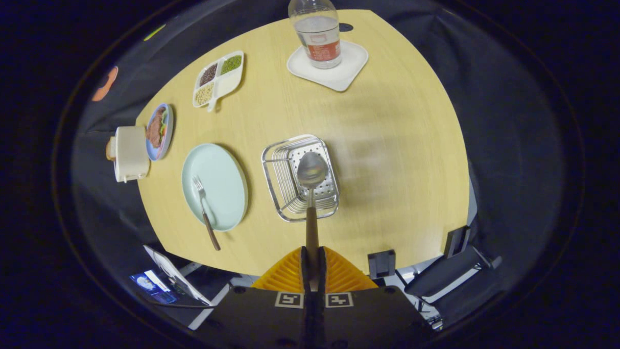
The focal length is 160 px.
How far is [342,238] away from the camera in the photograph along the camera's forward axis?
25.8 centimetres

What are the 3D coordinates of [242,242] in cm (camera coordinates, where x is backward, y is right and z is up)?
(-30.9, -14.9, -16.8)

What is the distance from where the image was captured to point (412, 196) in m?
0.223

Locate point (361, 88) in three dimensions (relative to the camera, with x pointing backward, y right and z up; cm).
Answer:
(-22.6, 8.1, 16.2)

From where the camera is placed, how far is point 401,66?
20.1 centimetres

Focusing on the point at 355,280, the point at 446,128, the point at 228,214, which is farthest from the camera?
the point at 228,214

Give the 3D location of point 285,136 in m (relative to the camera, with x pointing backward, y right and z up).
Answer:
(-0.262, -0.040, 0.071)

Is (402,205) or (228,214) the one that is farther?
(228,214)

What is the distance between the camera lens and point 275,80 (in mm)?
256

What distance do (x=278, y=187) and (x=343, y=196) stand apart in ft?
0.359

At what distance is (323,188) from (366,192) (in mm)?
68

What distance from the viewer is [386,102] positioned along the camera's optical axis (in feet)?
0.718

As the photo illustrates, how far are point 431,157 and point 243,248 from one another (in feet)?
1.387

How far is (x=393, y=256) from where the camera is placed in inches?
9.06

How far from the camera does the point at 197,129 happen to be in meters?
0.309

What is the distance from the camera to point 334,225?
25.9cm

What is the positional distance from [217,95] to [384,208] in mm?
412

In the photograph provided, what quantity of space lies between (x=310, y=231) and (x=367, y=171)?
14.5cm

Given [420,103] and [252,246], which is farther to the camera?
[252,246]

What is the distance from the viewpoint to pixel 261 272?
312 millimetres

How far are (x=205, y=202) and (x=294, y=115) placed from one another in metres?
0.288

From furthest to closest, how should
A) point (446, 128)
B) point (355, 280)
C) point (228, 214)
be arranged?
point (228, 214), point (446, 128), point (355, 280)

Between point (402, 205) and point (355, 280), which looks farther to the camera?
point (402, 205)
